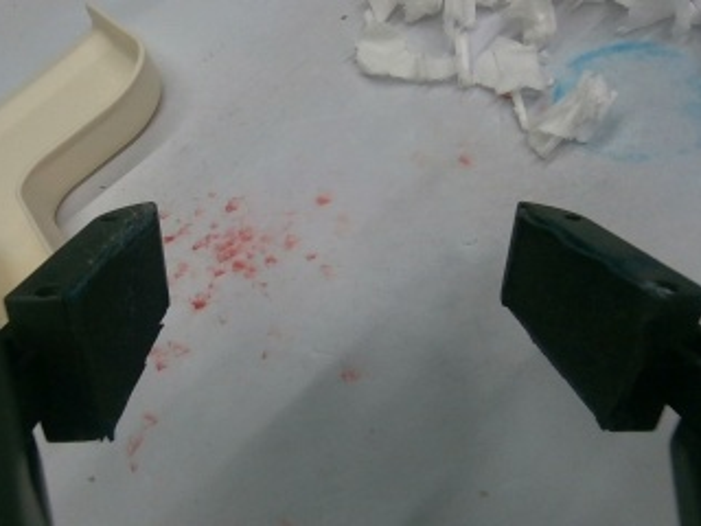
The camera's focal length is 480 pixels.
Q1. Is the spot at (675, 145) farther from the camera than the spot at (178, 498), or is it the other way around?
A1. the spot at (675, 145)

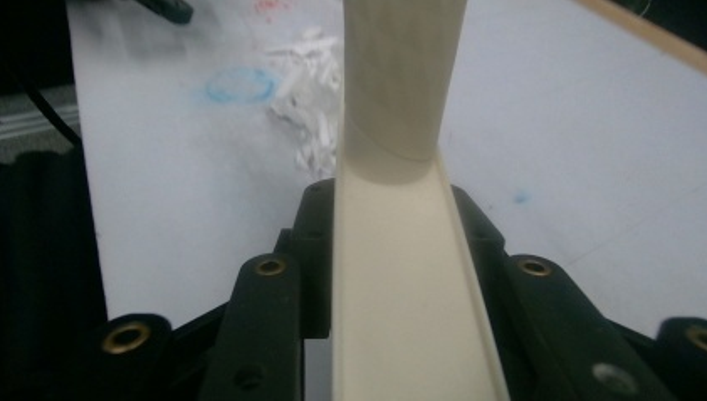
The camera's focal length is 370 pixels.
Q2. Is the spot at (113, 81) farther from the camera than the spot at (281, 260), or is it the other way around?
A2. the spot at (113, 81)

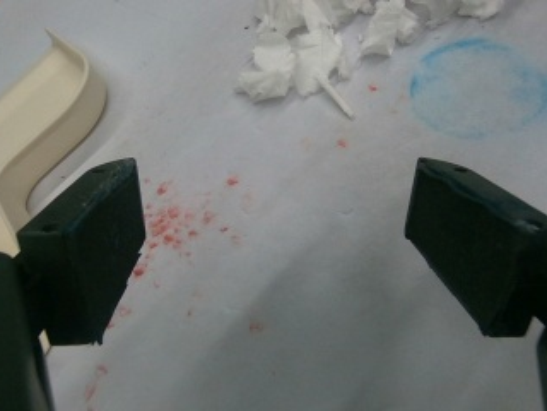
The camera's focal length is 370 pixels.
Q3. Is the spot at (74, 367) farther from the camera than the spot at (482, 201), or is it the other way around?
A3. the spot at (74, 367)

